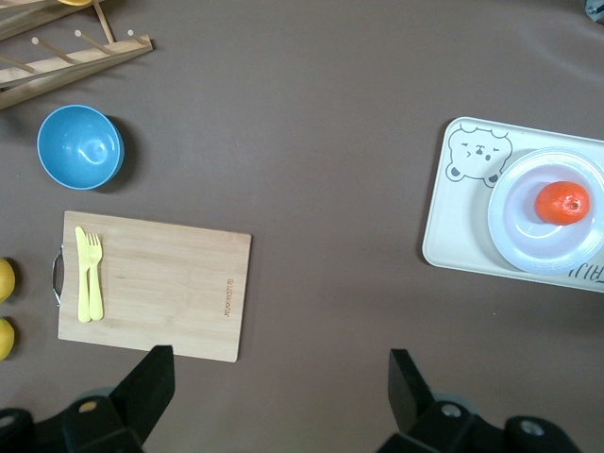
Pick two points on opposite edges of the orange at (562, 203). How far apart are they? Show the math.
True size ~ 7.3 cm
Opposite edges: (562, 181), (562, 225)
Size in the image = 225 - 181 = 44 px
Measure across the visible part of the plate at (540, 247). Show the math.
True size ~ 22.6 cm
Opposite edges: (545, 148), (545, 274)
Size in the image = 274 - 148 = 126 px
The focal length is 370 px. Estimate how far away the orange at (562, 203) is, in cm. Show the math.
Distance = focal length * true size / size in the image = 370 * 7.3 / 44 = 61.4 cm
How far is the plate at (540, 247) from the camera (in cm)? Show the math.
Distance = focal length * true size / size in the image = 370 * 22.6 / 126 = 66.4 cm
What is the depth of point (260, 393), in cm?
69.3
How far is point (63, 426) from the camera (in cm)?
10.0
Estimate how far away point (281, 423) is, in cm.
70.1
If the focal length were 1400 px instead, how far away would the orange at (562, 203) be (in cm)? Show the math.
Distance = focal length * true size / size in the image = 1400 * 7.3 / 44 = 232.3 cm
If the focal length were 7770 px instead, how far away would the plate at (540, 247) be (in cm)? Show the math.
Distance = focal length * true size / size in the image = 7770 * 22.6 / 126 = 1393.7 cm
